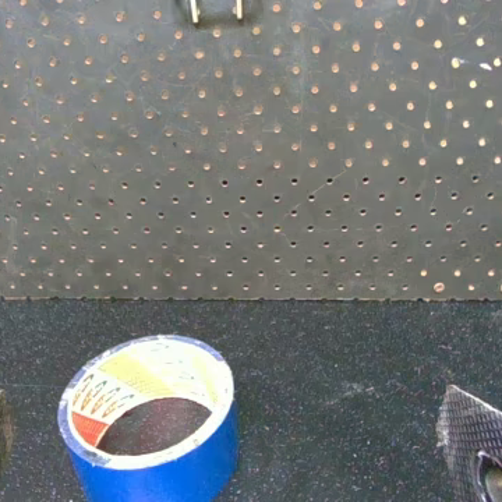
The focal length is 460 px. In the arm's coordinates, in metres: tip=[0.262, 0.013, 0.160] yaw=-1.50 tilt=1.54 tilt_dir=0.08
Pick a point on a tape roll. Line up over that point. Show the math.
Tape roll: pixel (147, 406)
Going straight down, the gripper lands: below the image
Error right in the image ≈ -0.063 m
Error up in the image ≈ 0.136 m
Image right, in the arm's axes = (cos(yaw), sin(yaw)) = (cos(-1.50), sin(-1.50)) = (0.071, -0.997)
Image up, in the arm's axes = (-sin(yaw), cos(yaw)) = (0.997, 0.071)
Move = error right × image right + error up × image up = -0.063 × (0.071, -0.997) + 0.136 × (0.997, 0.071) = (0.131, 0.072) m
Target = tip + move = (0.262, 0.013) + (0.131, 0.072) = (0.393, 0.085) m
Distance to move = √(0.131² + 0.072²) = 0.149 m
Lined up already (within 0.02 m)? 0.149 ≥ 0.02, so no
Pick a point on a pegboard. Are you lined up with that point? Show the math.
Pegboard: pixel (335, 148)
Going straight down, the gripper lands: below the image
Error right in the image ≈ 0.069 m
Error up in the image ≈ 0.245 m
Image right, in the arm's axes = (cos(yaw), sin(yaw)) = (cos(-1.50), sin(-1.50)) = (0.071, -0.997)
Image up, in the arm's axes = (-sin(yaw), cos(yaw)) = (0.997, 0.071)
Move = error right × image right + error up × image up = 0.069 × (0.071, -0.997) + 0.245 × (0.997, 0.071) = (0.249, -0.051) m
Target = tip + move = (0.262, 0.013) + (0.249, -0.051) = (0.511, -0.038) m
Distance to move = √(0.249² + (-0.051)²) = 0.254 m
Lined up (within 0.02 m)? 0.254 ≥ 0.02, so no
